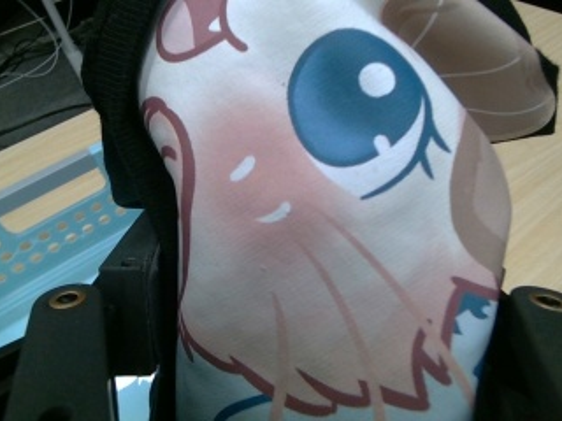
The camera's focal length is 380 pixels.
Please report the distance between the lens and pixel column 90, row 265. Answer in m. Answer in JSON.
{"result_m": 0.31}
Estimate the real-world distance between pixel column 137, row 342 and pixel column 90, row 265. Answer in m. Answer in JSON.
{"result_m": 0.27}
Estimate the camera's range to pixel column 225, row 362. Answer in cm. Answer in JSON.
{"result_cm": 6}
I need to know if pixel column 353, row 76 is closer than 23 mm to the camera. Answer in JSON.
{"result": false}
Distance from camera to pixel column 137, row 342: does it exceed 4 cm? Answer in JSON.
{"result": true}
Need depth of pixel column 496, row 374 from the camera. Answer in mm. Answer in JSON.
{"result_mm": 70}
